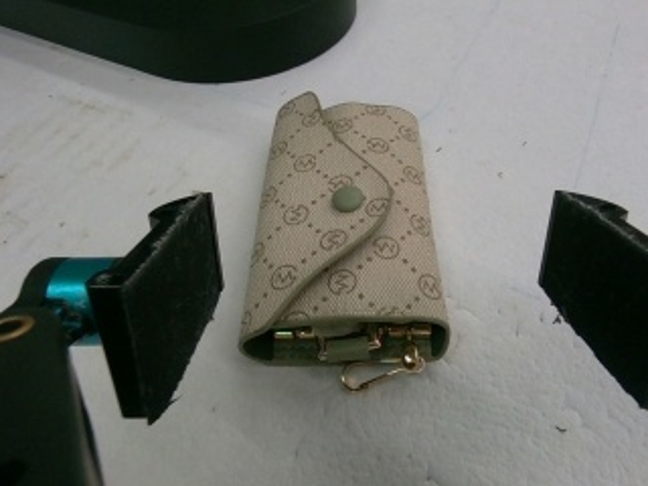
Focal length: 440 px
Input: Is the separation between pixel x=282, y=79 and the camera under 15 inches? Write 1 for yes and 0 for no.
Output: 1
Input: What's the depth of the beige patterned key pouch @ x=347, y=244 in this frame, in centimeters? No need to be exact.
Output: around 13 centimeters
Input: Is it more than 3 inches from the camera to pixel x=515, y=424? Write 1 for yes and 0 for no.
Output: 1
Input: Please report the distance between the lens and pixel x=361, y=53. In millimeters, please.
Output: around 246 millimeters
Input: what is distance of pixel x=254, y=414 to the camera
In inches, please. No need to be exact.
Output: around 5 inches
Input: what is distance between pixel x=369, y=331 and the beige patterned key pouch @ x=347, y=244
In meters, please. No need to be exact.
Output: around 0.03 meters
